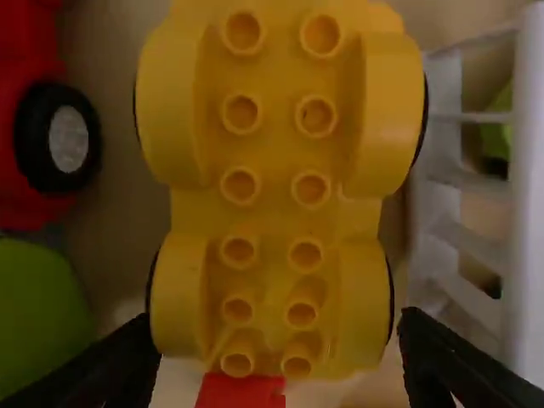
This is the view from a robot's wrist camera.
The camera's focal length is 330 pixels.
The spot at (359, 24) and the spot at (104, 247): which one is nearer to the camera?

The spot at (359, 24).

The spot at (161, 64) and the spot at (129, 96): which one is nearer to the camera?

The spot at (161, 64).

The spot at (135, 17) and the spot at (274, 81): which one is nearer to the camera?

The spot at (274, 81).

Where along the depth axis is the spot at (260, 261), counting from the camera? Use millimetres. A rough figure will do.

77 mm.

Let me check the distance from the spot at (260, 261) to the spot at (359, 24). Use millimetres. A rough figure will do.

54 mm.

